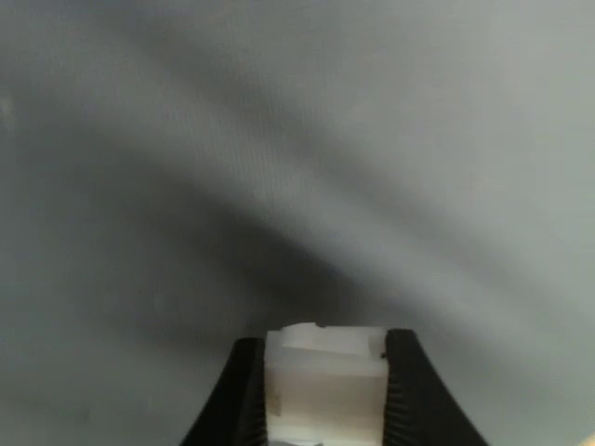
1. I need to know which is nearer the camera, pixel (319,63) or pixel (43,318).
pixel (319,63)
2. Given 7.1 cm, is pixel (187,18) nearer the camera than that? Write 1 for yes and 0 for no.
0
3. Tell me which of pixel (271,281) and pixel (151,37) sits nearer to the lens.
pixel (151,37)
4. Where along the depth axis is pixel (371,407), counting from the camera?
around 10.5 cm
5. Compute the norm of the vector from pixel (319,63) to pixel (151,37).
around 3.0 cm
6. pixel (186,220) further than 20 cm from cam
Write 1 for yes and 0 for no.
0
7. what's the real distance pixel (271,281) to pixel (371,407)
around 3.8 cm
